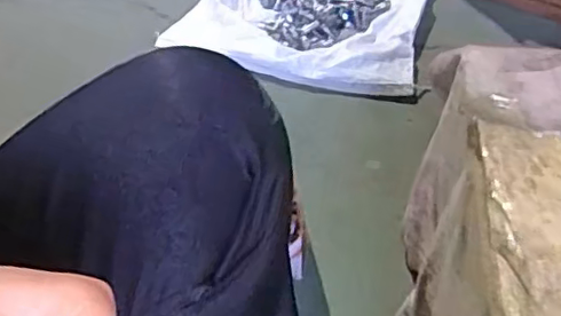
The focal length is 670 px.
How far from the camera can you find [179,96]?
349 mm

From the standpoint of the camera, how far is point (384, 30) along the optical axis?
1.04 meters

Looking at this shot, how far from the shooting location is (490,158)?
45.6cm

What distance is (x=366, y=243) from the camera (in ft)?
2.68

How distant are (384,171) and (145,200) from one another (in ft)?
1.91

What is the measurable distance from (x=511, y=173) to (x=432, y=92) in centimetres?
56.6

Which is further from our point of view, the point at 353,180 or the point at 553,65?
the point at 353,180

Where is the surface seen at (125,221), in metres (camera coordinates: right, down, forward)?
(-0.079, 0.032, 0.336)

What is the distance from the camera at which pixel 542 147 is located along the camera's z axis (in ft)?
1.55

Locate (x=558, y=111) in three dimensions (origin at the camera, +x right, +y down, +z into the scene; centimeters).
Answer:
(20.1, -3.5, 50.6)

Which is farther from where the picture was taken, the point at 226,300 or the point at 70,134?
the point at 226,300

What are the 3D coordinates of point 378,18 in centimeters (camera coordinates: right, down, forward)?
(15.4, -22.2, 106.1)

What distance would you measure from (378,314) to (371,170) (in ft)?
0.67

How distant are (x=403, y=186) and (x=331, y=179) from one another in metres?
0.09

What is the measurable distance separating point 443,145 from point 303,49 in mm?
431

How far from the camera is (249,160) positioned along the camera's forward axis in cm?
34.5

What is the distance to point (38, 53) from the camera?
1.31 m

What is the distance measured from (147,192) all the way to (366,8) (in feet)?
2.69

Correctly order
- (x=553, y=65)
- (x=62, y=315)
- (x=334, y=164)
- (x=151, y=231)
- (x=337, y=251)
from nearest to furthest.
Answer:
(x=62, y=315) < (x=151, y=231) < (x=553, y=65) < (x=337, y=251) < (x=334, y=164)

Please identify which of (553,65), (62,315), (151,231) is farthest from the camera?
(553,65)

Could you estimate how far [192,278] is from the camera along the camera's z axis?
35.5 centimetres

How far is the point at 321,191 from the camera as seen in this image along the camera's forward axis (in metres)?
0.87

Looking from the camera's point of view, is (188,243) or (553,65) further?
(553,65)
